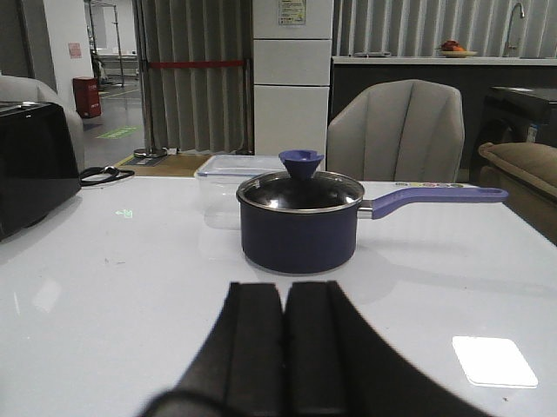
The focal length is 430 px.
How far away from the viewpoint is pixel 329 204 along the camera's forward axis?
0.538m

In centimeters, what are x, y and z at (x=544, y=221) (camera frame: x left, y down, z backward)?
(-79.6, 6.7, -128.1)

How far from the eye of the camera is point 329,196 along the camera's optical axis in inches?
21.79

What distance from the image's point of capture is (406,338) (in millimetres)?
429

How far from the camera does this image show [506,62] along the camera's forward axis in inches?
129.14

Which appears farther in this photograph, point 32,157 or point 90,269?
point 32,157

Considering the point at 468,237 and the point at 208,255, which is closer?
the point at 208,255

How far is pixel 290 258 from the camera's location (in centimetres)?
53.7

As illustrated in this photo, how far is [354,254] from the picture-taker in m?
0.601

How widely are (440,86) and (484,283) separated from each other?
1155 mm

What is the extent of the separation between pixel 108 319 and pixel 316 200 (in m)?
0.276

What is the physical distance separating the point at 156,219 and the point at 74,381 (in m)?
0.370

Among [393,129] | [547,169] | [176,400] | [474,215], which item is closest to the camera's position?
[176,400]

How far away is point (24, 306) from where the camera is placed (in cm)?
47.9

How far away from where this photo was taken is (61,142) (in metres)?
0.731

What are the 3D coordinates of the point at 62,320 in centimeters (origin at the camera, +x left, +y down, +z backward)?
(22.4, 12.8, -45.4)

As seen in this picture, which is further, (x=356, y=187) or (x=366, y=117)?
(x=366, y=117)

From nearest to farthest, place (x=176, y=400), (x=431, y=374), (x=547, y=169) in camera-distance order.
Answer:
(x=176, y=400), (x=431, y=374), (x=547, y=169)

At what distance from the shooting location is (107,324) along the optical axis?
447 millimetres

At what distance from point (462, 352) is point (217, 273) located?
29.2 cm

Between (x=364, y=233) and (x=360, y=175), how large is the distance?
0.997 m

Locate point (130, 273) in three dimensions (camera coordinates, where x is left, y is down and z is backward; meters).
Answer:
(0.185, 0.096, -0.550)

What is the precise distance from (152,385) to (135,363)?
0.034 meters
